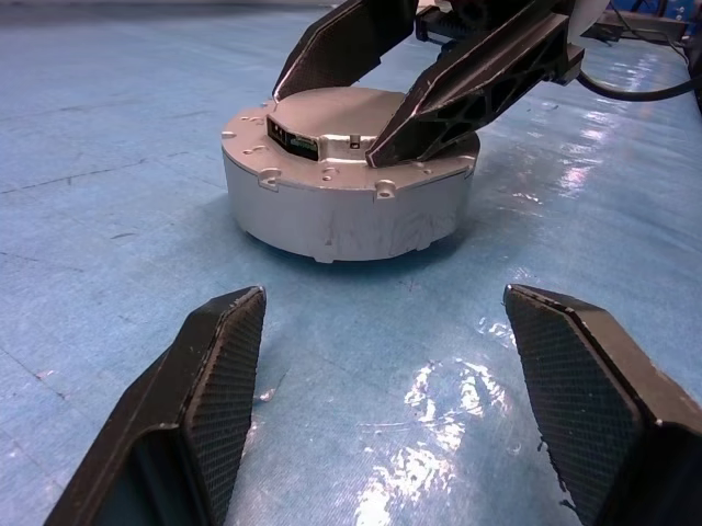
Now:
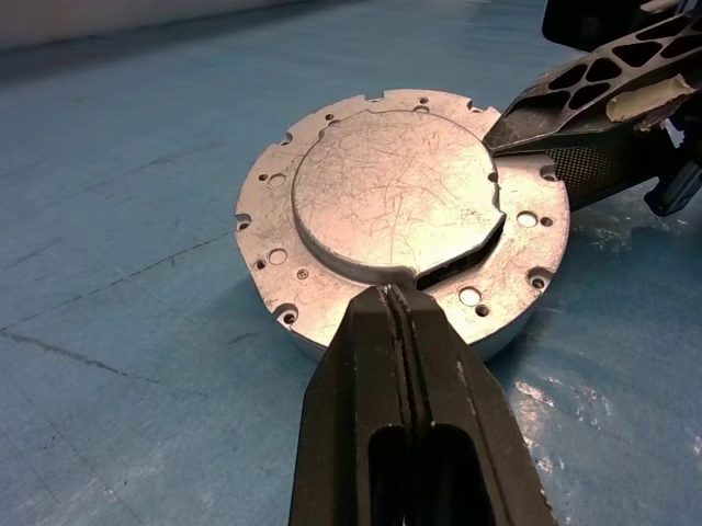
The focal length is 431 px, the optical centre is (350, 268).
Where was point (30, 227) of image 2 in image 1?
out of view
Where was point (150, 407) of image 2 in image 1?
[26, 275]
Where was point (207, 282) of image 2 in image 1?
[100, 196]
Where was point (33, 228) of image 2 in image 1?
out of view
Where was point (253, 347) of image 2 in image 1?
[133, 242]
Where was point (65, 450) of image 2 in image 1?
out of view
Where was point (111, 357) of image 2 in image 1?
out of view
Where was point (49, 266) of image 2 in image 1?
out of view
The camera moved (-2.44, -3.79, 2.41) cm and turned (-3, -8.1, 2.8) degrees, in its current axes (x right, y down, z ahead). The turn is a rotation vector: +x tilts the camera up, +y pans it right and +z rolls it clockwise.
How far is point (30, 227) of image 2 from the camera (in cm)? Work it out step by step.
Same point in image 1: out of view, so can't triangulate
Depth ≈ 17.9 cm
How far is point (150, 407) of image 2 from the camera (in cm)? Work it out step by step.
Same point in image 1: (26, 275)
Lens distortion: too large to triangulate
Depth ≈ 11.4 cm
